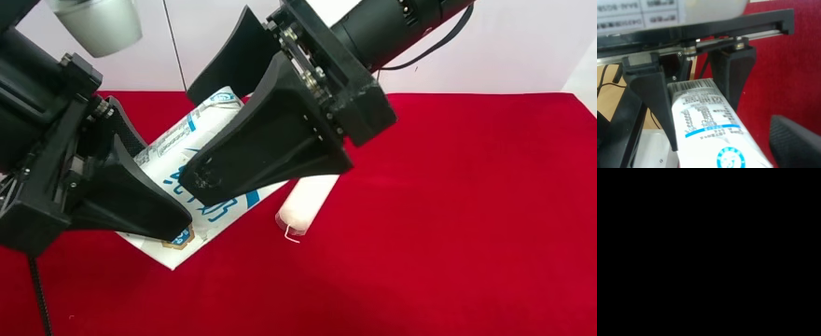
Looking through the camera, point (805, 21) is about 0.380 m away.
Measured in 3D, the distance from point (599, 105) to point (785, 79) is 0.422 m.
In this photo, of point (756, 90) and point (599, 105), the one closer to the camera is point (756, 90).
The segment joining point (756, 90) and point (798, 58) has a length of 0.091 m.
